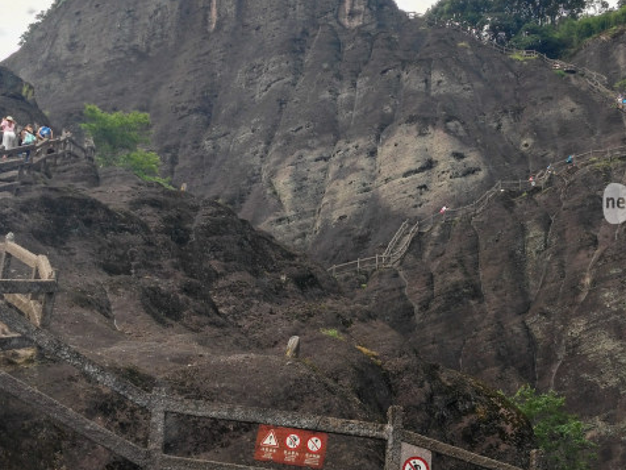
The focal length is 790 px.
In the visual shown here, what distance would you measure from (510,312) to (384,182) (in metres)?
13.3

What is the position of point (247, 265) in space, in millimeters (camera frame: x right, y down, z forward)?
(-1851, 856, 22960)

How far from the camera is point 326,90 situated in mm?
51995

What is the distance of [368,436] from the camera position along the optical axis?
9607mm

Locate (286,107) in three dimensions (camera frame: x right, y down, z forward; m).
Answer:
(-1.78, -8.58, 52.95)

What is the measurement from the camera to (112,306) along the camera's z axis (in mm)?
18255

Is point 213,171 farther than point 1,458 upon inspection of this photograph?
Yes

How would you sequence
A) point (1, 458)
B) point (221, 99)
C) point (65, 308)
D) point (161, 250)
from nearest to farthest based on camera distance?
point (1, 458)
point (65, 308)
point (161, 250)
point (221, 99)

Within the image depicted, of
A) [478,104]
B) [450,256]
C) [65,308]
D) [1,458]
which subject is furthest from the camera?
[478,104]

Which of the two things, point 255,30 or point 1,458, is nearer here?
point 1,458

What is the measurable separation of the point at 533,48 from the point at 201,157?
2484cm

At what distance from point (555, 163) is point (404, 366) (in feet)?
88.2

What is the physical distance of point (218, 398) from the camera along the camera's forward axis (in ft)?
42.6

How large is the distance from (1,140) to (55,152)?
2195 mm

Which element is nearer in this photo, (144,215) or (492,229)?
(144,215)

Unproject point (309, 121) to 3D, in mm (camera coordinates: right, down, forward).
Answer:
(-186, -7250, 50414)

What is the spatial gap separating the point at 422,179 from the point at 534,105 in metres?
9.90

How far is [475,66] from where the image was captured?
5145 cm

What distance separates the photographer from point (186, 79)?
191ft

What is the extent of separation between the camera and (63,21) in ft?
219

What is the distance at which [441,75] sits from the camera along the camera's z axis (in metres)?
49.1

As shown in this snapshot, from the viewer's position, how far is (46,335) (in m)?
9.57

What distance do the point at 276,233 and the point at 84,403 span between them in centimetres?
3330
